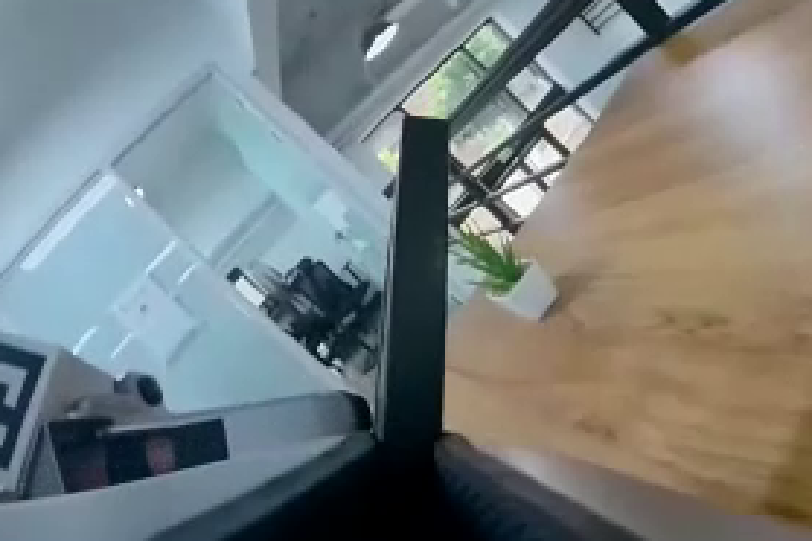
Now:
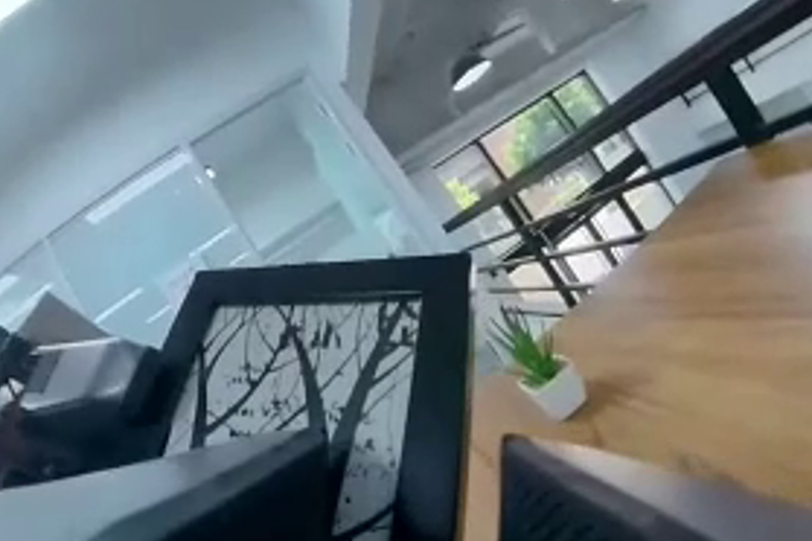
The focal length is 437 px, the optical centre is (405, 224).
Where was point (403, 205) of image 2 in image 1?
[340, 181]
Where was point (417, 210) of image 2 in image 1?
[356, 183]
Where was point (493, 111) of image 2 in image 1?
[409, 74]
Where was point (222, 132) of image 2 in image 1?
[141, 146]
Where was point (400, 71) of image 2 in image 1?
[309, 50]
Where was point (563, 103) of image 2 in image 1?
[475, 54]
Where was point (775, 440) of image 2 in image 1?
[748, 270]
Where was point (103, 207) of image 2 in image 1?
[37, 251]
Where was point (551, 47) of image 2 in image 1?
[454, 1]
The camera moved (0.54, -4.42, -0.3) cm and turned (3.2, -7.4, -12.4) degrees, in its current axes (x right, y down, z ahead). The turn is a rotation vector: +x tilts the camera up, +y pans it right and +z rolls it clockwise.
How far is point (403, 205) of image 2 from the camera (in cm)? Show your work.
Match in image 1: (340, 181)
Lens distortion: small
With the camera's turn undone = (340, 181) rotated by (-3.2, 7.4, 12.4) degrees = (405, 199)
Shift in y = 199 - 205 = -6 px, too small to triangulate
Depth ≈ 273.9 cm
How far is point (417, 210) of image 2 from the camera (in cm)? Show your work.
Match in image 1: (356, 183)
Lens distortion: small
With the camera's turn undone = (356, 183) rotated by (-3.2, 7.4, 12.4) degrees = (420, 204)
Shift in y = 204 - 210 = -6 px, too small to triangulate
Depth ≈ 274.6 cm
